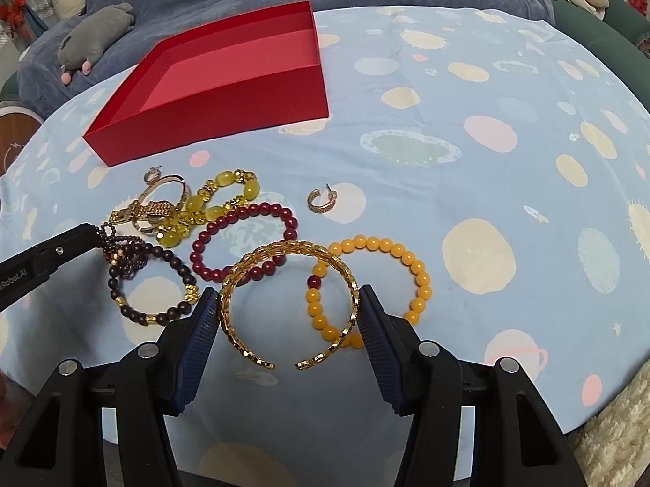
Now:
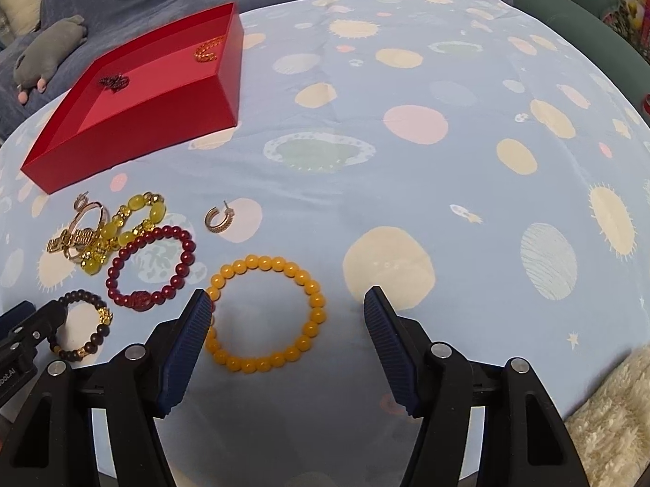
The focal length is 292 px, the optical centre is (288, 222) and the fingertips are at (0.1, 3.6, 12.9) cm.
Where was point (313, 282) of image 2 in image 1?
[419, 263]
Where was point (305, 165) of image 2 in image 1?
[402, 159]
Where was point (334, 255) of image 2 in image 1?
[434, 240]
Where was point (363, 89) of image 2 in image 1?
[442, 97]
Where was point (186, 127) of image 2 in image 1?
[272, 113]
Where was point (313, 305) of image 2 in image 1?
[419, 284]
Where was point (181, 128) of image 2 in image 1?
[268, 114]
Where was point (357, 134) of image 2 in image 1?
[443, 136]
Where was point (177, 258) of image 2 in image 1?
[277, 235]
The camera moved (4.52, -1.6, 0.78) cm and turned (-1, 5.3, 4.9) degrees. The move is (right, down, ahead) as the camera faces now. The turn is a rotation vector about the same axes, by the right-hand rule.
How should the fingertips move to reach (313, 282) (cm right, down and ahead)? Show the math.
Match in image 1: (419, 263)
Lens distortion: too large to triangulate
Estimated depth ≈ 14.0 cm
Right of the camera = (x - centre x) · depth / focal length = (313 - 288) · 14.0 / 292 = 1.2 cm
Down from the camera = (y - centre y) · depth / focal length = (282 - 222) · 14.0 / 292 = 2.9 cm
Offset = (right, down, depth) - fingertips = (1.2, 2.9, 14.0) - (0.1, 3.6, 12.9) = (1.1, -0.7, 1.1) cm
Would closing now pinch that exact spot? maybe
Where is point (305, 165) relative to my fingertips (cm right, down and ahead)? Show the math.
Match in image 1: (402, 159)
Lens distortion: too large to triangulate
Estimated depth ≈ 18.4 cm
Right of the camera = (x - centre x) · depth / focal length = (305 - 288) · 18.4 / 292 = 1.1 cm
Down from the camera = (y - centre y) · depth / focal length = (165 - 222) · 18.4 / 292 = -3.6 cm
Offset = (right, down, depth) - fingertips = (1.1, -3.6, 18.4) - (0.1, 3.6, 12.9) = (1.0, -7.2, 5.5) cm
Would closing now pinch that exact spot? no
